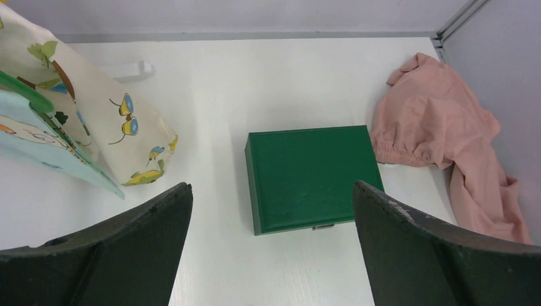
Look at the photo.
Looking down the gripper's axis, the fingertips are behind the green box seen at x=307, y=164 by 207 mm.
Compared with the fingertips, the green box sits off to the side by 59 mm to the right.
